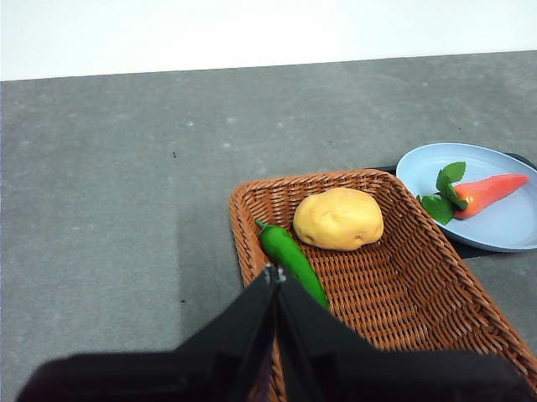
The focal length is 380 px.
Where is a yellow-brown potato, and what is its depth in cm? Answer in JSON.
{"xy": [340, 218], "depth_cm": 36.5}
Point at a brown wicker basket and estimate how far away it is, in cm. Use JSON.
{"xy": [404, 291], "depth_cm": 37.4}
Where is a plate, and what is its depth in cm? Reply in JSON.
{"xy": [504, 228], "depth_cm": 45.6}
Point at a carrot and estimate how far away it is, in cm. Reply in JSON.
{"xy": [485, 192], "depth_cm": 46.3}
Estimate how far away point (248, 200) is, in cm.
40.4
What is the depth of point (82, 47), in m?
0.68
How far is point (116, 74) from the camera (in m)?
0.72
